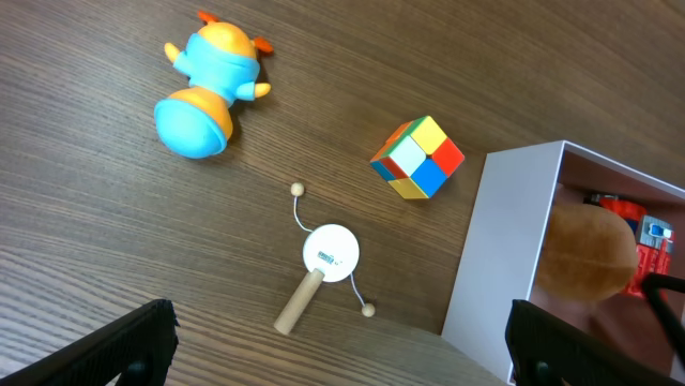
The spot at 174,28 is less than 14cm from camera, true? No.
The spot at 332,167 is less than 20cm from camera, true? No.
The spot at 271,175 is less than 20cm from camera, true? No.
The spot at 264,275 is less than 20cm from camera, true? No.
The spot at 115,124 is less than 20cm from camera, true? No.
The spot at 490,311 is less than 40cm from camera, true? Yes.
